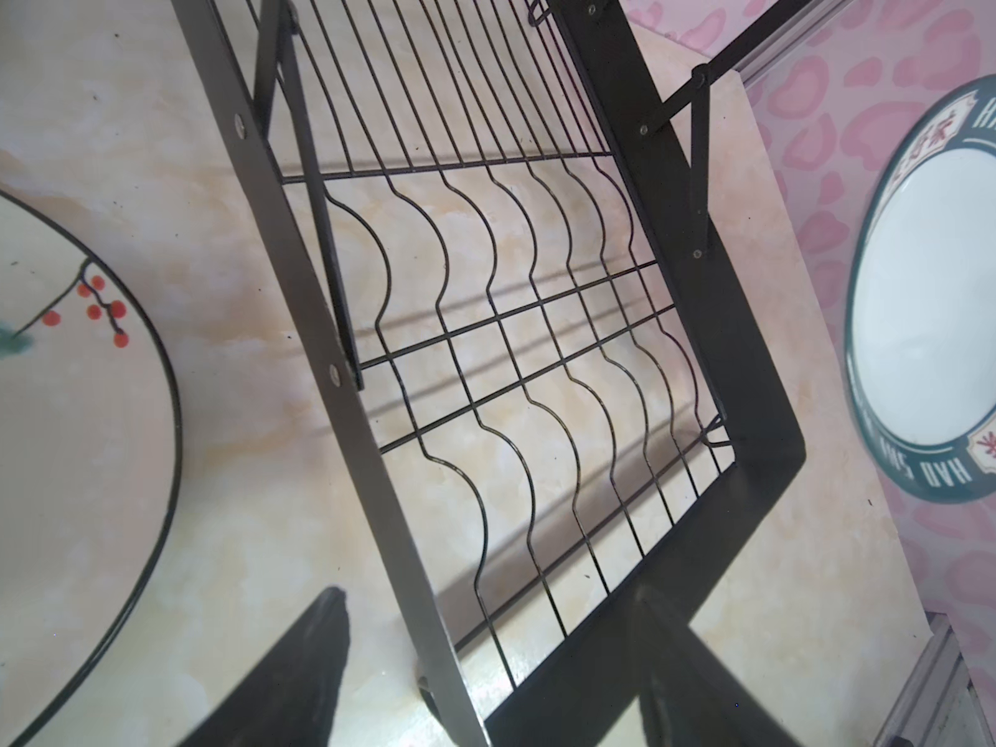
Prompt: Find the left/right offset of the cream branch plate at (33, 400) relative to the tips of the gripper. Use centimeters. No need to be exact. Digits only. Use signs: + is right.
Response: -16

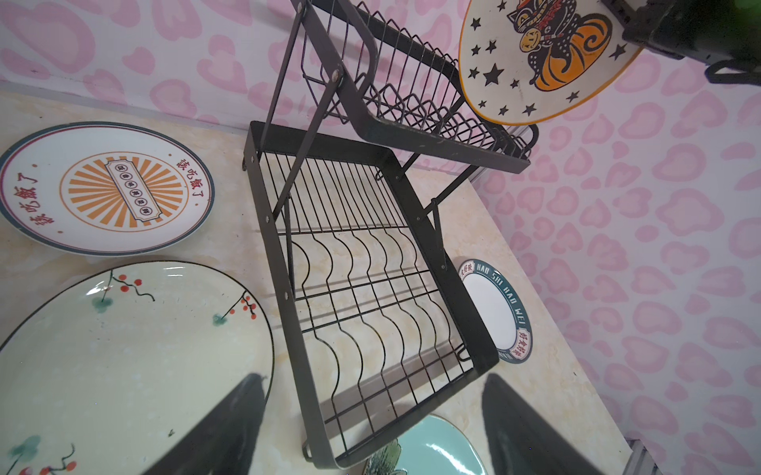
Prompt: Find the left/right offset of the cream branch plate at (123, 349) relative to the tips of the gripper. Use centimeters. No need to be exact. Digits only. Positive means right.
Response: -22

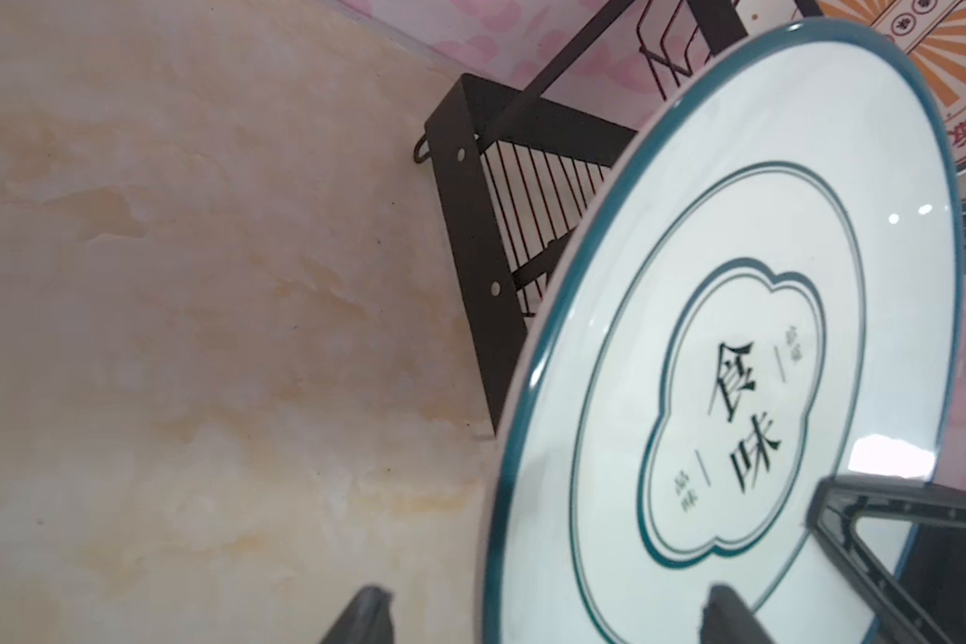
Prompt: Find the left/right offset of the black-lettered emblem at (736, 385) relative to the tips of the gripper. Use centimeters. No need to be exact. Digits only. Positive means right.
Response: +5

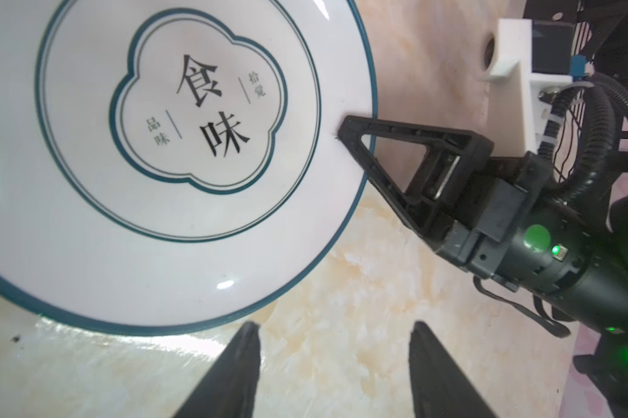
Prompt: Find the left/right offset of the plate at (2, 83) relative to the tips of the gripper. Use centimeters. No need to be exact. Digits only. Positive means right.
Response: -11

